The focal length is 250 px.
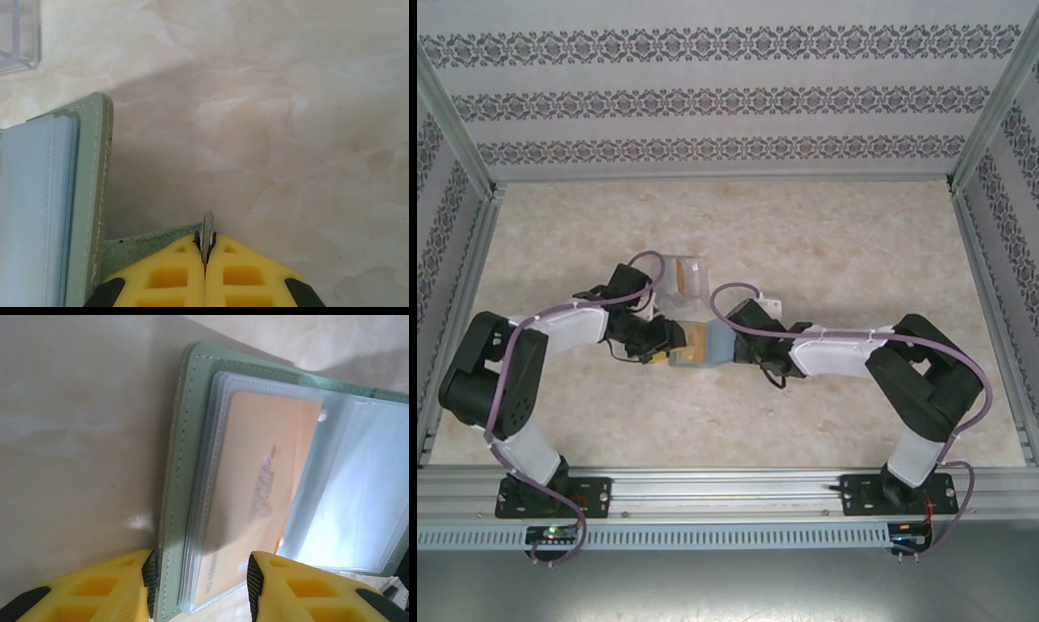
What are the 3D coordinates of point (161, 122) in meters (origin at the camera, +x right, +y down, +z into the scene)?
(-0.018, -0.014, 0.107)

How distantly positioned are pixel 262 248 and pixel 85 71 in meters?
0.110

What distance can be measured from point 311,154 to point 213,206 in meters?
0.042

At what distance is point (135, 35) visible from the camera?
0.114 m

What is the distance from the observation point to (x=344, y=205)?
3.55 inches

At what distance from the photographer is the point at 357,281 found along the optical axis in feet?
0.286

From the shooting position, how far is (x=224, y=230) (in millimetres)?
97

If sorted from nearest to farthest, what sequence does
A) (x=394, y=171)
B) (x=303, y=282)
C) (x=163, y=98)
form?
(x=303, y=282)
(x=394, y=171)
(x=163, y=98)

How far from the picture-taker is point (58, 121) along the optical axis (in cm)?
7.1

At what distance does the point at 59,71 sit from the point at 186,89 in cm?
6.5

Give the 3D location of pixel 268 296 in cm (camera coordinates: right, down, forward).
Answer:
(1.4, 3.2, 5.7)

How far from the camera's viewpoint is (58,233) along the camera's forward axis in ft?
0.214

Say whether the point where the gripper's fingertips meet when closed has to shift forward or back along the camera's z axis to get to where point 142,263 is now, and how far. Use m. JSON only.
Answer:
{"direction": "back", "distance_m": 0.023}

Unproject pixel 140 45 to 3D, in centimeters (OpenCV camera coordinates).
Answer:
(-2.9, -5.0, 11.3)

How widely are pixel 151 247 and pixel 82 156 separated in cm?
5.1

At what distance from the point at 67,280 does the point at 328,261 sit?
0.084 metres

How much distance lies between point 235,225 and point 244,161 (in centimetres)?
2.5

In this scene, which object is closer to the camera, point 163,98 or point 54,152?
point 54,152

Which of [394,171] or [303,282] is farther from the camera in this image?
[394,171]

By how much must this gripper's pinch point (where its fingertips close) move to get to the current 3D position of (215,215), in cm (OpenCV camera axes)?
(0.4, -1.2, 0.6)

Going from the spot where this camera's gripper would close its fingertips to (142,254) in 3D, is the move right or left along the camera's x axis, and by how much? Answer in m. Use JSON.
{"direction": "left", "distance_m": 0.025}

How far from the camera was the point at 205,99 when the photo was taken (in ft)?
0.343

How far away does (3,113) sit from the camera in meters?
0.124

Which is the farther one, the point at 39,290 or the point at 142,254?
the point at 142,254

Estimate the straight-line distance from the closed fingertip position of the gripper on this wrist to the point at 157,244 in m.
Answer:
0.021

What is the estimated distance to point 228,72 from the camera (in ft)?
0.340

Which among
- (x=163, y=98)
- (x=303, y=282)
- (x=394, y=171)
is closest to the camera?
(x=303, y=282)
